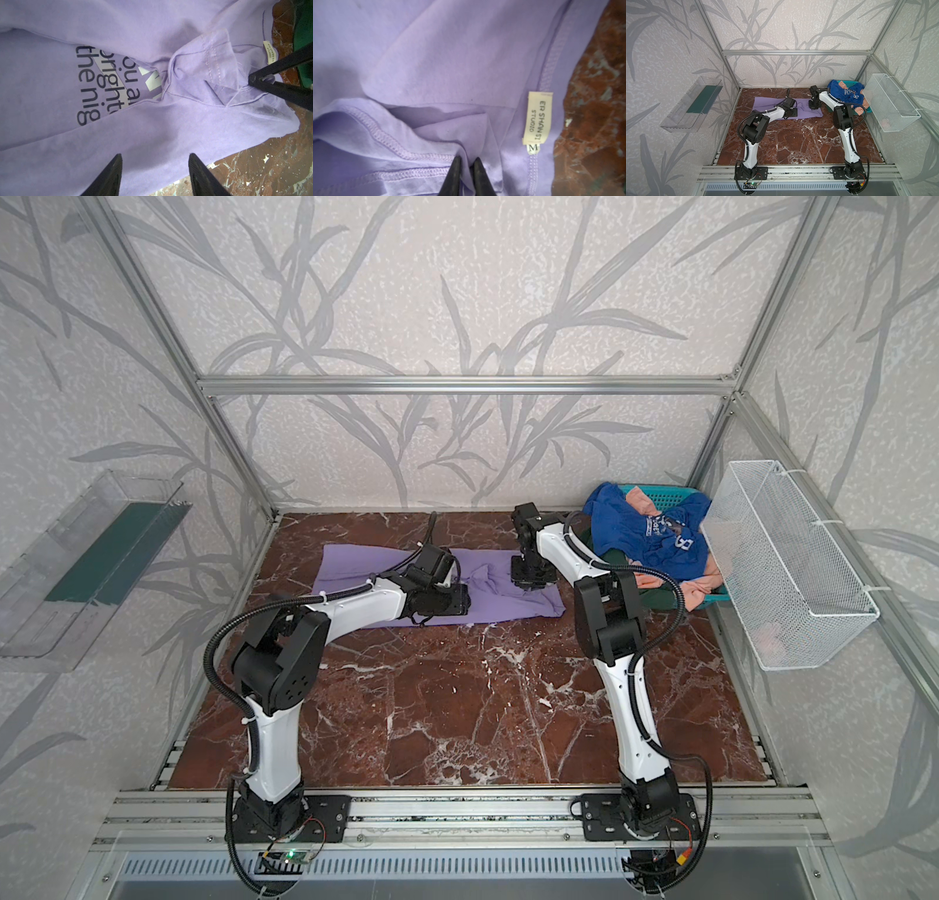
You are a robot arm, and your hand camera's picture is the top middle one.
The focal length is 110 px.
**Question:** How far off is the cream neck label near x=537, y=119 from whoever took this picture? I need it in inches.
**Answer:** 3.2in

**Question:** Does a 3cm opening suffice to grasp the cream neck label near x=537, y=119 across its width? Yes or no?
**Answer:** yes

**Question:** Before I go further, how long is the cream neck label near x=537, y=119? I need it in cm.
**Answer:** 5.0cm

